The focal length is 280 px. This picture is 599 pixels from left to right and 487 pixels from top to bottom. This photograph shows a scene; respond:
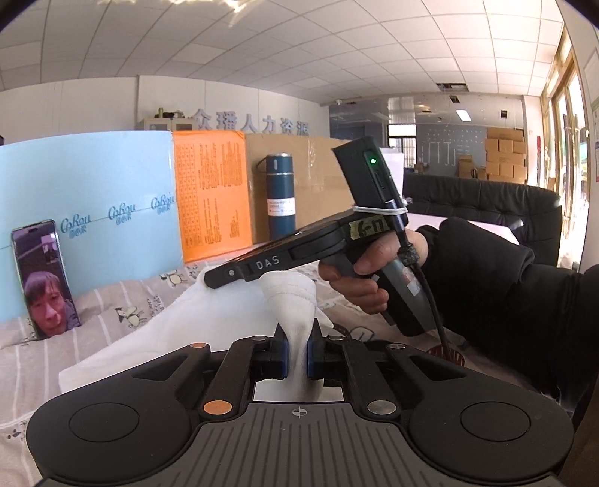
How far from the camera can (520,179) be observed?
9.519 feet

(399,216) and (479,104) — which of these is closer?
(399,216)

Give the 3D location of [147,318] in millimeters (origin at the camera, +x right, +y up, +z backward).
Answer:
(-188, -74, -300)

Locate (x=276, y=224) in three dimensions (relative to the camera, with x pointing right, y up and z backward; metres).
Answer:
(-0.058, 0.078, -0.649)

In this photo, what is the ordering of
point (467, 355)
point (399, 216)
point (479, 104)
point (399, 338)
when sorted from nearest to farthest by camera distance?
point (399, 216), point (467, 355), point (399, 338), point (479, 104)

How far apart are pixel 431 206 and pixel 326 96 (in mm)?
4532

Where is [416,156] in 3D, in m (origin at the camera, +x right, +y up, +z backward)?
(2.525, 2.221, -5.476)

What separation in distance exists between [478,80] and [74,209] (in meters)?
5.083

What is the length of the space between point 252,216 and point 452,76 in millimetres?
4538

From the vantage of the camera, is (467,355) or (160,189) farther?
(160,189)

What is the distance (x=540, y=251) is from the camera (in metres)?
1.270

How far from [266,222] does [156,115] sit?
3645mm

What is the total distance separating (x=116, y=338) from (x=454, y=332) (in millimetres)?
383

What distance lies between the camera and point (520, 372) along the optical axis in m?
0.190

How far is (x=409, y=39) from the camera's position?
2.385 metres

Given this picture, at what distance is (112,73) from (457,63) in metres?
4.784

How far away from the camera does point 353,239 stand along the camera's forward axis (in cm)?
21.6

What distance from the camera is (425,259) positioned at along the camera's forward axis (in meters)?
0.261

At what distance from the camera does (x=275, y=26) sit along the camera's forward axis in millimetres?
2283

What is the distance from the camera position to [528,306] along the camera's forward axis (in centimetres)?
19.3

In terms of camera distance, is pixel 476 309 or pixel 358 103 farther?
pixel 358 103

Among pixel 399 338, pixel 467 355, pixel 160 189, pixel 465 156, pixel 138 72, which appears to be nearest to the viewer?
pixel 467 355

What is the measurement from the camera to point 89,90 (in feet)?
8.041
